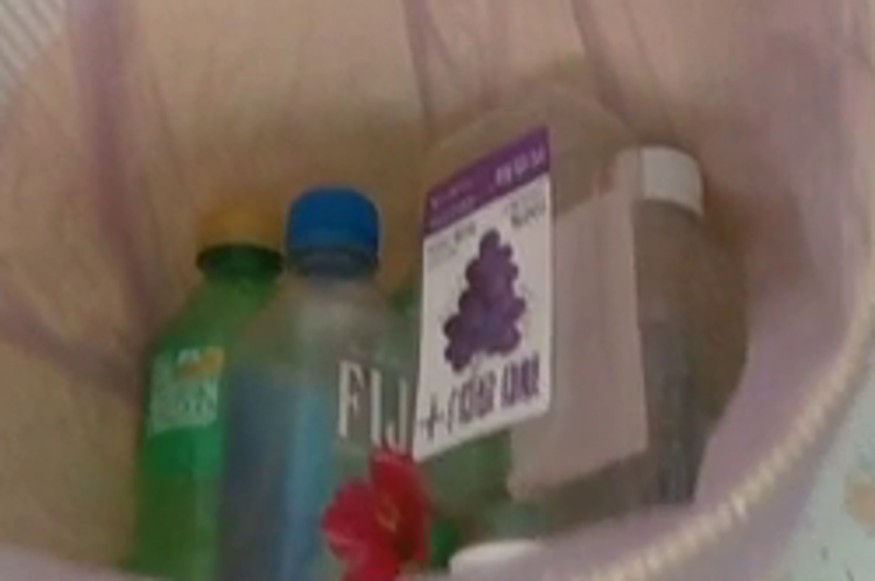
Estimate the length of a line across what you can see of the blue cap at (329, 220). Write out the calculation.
True span ≈ 2.8 cm
Edges: (288, 219), (375, 222)
Span in pixels = √((375 - 288)² + (222 - 219)²) = 87 px
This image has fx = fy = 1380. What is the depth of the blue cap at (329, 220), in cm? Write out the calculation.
Distance from the camera = focal length × true span / span in pixels = 1380 × 2.8 / 87 = 44.4 cm
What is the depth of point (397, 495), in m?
0.389
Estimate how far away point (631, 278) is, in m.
0.421
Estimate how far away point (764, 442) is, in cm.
20.4
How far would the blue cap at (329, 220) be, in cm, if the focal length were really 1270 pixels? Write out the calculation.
Distance from the camera = focal length × true span / span in pixels = 1270 × 2.8 / 87 = 40.9 cm
